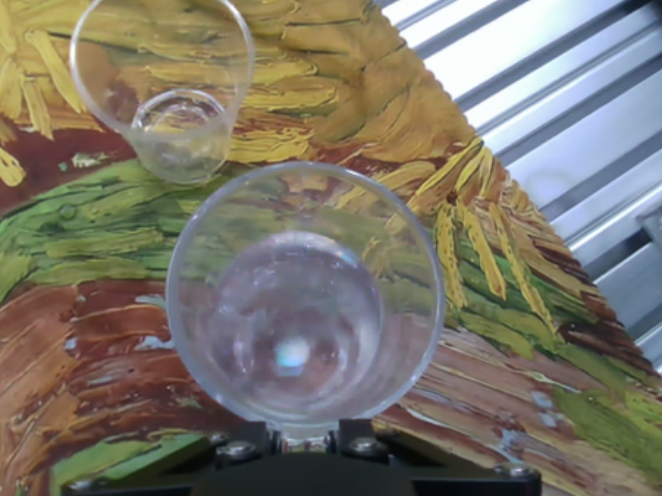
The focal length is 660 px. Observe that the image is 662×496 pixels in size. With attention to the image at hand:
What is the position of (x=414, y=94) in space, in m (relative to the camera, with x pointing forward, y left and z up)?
(0.384, -0.048, 0.088)

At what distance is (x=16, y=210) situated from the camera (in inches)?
13.26

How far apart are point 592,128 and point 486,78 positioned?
69 mm

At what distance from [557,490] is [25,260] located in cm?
29.2

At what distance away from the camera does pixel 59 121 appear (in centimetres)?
35.4

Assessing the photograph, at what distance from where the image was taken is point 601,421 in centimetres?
35.3

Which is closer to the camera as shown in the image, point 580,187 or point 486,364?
point 486,364

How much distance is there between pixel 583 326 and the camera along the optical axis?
0.36 m

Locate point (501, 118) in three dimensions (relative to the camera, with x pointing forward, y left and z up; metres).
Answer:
(0.390, -0.099, 0.076)

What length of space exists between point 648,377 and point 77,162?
0.33 meters

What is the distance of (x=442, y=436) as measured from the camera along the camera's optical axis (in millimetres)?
341

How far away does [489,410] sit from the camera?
0.35m

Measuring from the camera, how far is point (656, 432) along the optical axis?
35.6 cm

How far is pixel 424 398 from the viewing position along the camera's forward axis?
0.34 metres

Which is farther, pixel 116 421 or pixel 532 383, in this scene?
pixel 532 383

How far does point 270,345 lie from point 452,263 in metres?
0.12

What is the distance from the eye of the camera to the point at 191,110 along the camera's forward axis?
36.3 centimetres

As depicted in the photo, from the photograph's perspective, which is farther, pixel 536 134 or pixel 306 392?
pixel 536 134

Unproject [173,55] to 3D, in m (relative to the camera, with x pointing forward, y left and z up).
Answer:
(0.368, 0.088, 0.108)

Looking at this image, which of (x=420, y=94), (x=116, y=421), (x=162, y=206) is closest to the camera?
(x=116, y=421)

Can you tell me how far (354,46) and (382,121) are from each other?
48mm

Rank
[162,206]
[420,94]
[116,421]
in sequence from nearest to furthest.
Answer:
[116,421] < [162,206] < [420,94]
